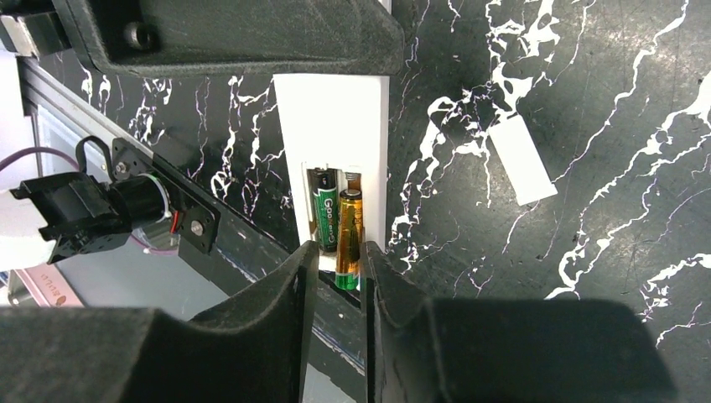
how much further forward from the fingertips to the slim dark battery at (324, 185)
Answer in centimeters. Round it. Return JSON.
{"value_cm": 1}
